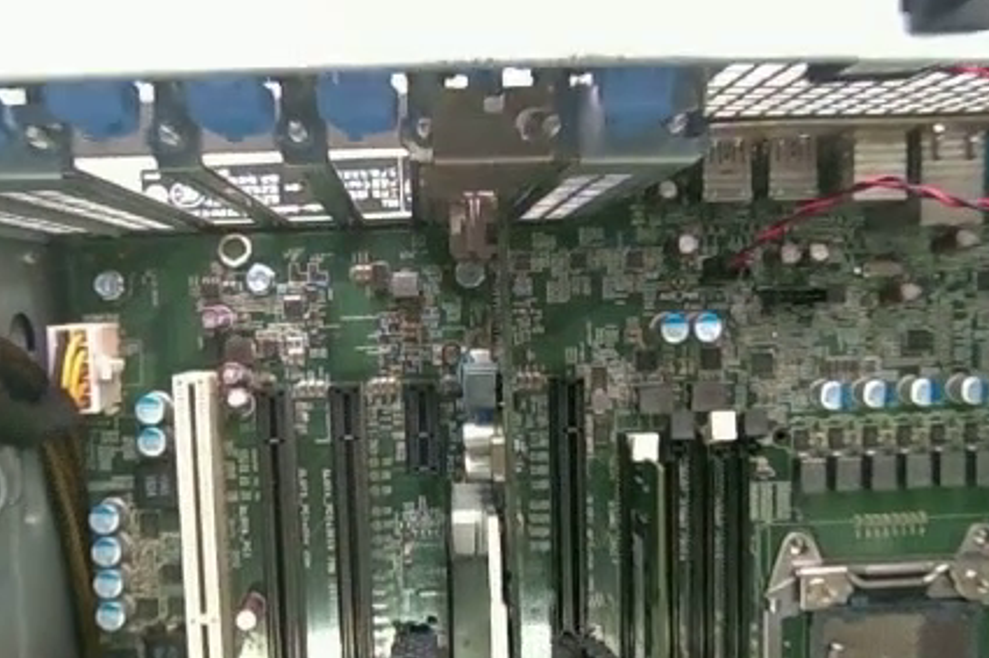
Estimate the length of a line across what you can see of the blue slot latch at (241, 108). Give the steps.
Actual size ≈ 1.2 cm
Edge pixels: (189, 108), (273, 108)
Size in the image = 273 - 189 = 84 px
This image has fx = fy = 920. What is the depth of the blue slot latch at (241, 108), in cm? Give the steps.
Depth = focal length * actual size / size in the image = 920 * 1.2 / 84 = 13.1 cm
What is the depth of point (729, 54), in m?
0.11
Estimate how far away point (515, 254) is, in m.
0.26
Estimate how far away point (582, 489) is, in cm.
25.7
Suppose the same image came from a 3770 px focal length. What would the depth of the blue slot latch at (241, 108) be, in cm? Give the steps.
Depth = focal length * actual size / size in the image = 3770 * 1.2 / 84 = 53.9 cm
